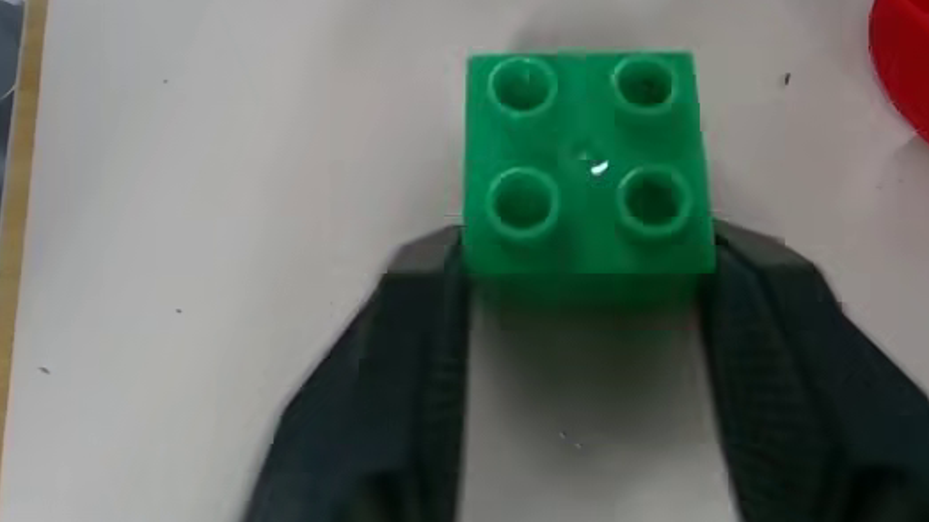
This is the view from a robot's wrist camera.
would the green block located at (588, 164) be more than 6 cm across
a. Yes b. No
b
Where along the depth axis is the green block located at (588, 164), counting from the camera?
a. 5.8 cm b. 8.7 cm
b
